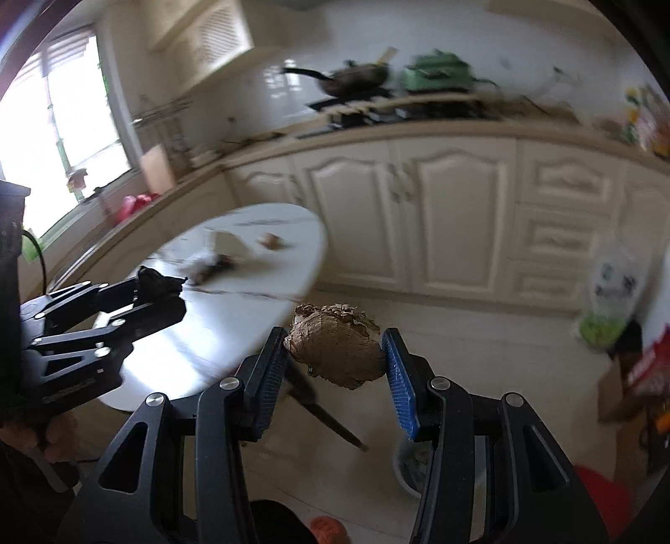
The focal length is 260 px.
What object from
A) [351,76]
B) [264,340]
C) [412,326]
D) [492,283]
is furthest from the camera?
[412,326]

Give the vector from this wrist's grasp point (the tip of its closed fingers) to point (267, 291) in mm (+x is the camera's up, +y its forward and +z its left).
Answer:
(9, 205, 87)

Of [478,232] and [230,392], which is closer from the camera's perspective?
[230,392]

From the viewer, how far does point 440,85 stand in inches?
24.01

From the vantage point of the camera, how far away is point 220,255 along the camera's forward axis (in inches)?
15.11

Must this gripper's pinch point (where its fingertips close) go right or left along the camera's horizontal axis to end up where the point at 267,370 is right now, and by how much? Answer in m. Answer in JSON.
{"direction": "left", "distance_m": 0.025}

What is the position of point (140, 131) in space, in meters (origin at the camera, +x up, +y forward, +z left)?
(0.839, 1.075, 1.159)

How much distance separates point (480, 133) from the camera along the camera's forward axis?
585 mm

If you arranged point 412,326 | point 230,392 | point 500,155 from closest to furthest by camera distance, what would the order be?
point 230,392, point 500,155, point 412,326

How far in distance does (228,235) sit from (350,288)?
37.79 inches

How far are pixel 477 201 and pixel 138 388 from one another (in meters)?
0.951

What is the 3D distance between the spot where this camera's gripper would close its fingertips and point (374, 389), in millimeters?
874

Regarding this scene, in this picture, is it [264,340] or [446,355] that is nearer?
[264,340]

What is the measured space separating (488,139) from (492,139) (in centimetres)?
1.2

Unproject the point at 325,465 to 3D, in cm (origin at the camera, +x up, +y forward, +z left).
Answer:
(-65.3, 68.3, 2.4)

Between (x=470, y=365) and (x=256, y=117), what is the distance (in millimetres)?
1845

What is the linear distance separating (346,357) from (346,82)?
1.006 metres

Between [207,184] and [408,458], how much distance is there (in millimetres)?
1328

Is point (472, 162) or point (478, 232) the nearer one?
point (472, 162)

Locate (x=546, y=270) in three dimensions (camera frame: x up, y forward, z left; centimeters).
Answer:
(-0.2, 72.9, -80.0)

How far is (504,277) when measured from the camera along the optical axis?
0.845 meters

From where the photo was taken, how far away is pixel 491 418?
0.062 metres

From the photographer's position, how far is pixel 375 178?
2.772ft

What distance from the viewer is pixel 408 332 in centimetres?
105.7

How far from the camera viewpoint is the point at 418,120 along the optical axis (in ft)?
2.239

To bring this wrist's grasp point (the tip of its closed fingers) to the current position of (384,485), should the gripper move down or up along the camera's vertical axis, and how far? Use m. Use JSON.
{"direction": "down", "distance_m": 0.633}

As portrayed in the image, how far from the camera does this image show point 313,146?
0.856 meters
